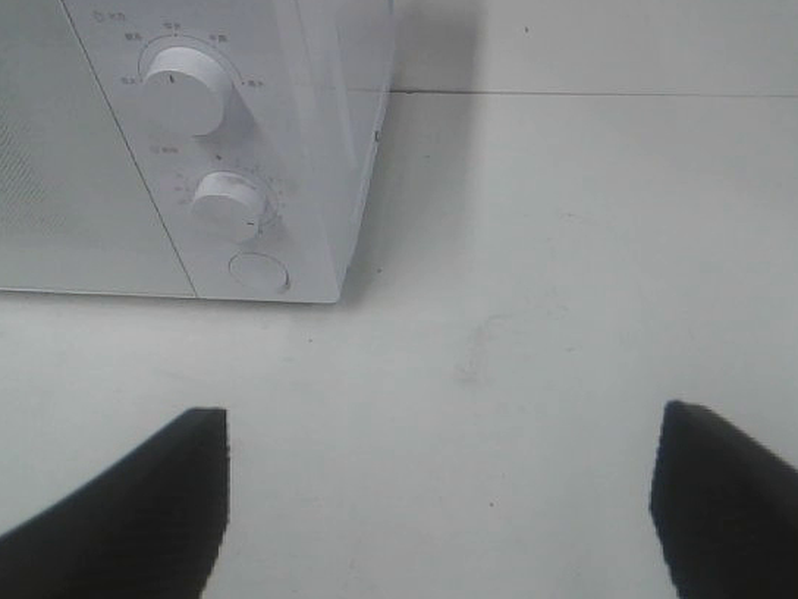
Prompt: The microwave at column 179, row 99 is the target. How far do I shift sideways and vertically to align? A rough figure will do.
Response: 11 centimeters to the left and 3 centimeters up.

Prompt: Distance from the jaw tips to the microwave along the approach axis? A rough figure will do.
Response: The microwave is 23 centimeters ahead.

